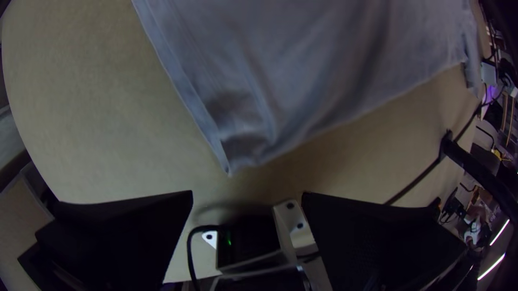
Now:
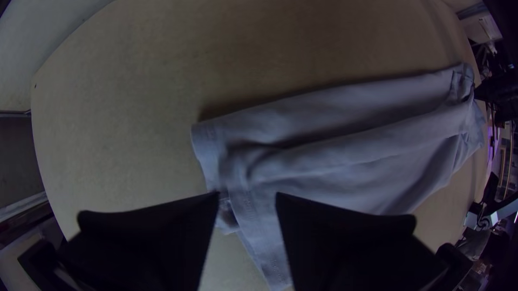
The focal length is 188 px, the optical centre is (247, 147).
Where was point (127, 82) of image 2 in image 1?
out of view
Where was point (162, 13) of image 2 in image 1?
out of view
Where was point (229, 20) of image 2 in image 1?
out of view
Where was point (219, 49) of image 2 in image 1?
out of view
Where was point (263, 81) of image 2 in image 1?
out of view
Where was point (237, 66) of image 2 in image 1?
out of view
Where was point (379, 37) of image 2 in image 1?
out of view
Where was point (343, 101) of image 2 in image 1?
out of view
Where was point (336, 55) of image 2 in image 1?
out of view
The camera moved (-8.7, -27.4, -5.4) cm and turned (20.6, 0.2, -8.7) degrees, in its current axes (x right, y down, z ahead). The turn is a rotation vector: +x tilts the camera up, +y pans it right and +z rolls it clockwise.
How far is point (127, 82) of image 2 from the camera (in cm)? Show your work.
Same point in image 1: out of view, so can't triangulate
Depth by eye ≈ 15.5 cm
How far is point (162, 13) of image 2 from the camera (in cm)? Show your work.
Same point in image 1: out of view, so can't triangulate
Depth by eye ≈ 15.1 cm
